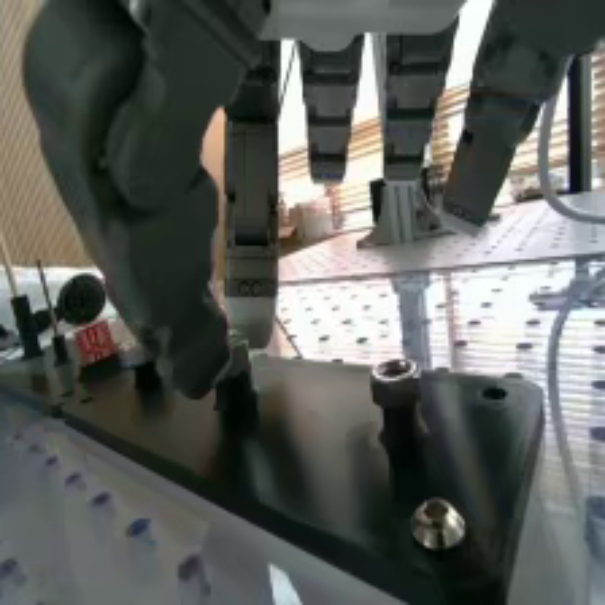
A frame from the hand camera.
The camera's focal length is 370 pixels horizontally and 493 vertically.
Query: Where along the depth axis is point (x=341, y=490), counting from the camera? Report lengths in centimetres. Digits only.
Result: 8.7
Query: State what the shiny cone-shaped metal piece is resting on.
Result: The shiny cone-shaped metal piece is resting on the flat black plate.
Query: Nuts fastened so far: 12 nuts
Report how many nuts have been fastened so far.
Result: 12 nuts
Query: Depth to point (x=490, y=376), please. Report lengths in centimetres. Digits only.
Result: 11.6
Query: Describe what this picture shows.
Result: A dark robotic hand reaches down over a black plate holding small metal parts, with a perforated metal surface around it.
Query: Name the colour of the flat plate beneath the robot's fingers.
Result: Black
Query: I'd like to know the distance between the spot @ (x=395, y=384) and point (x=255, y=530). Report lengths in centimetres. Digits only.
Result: 4.4
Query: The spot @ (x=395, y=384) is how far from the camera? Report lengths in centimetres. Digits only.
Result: 9.2
